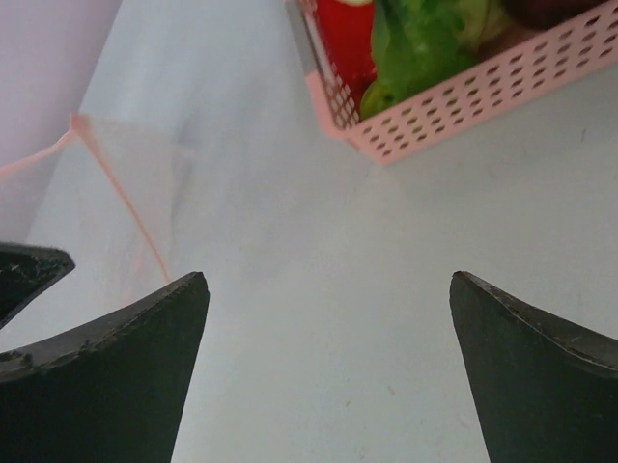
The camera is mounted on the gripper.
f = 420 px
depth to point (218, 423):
38.0 centimeters
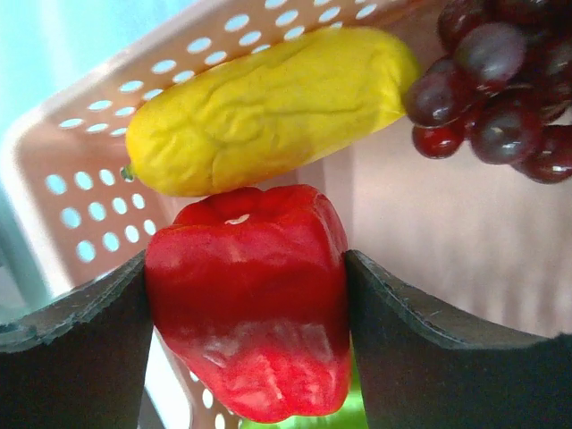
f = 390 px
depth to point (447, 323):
8.2 centimeters
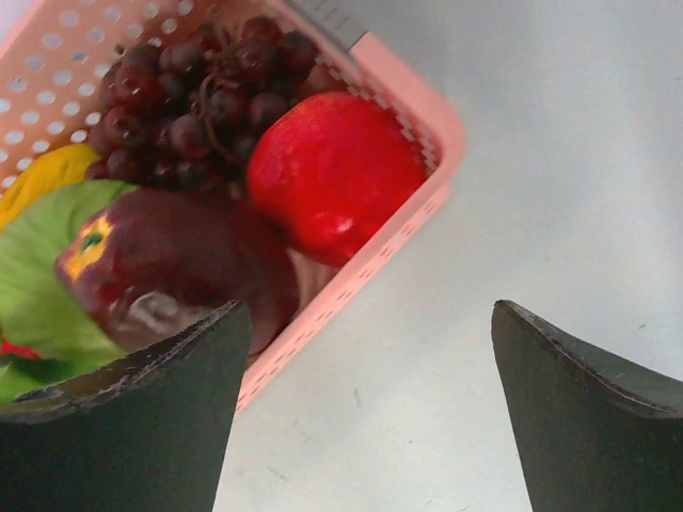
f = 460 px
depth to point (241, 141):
21.9 centimeters
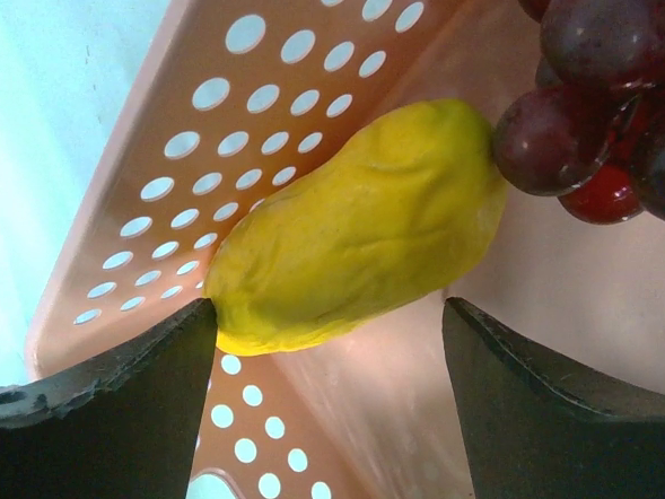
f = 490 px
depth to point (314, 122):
13.6 centimeters
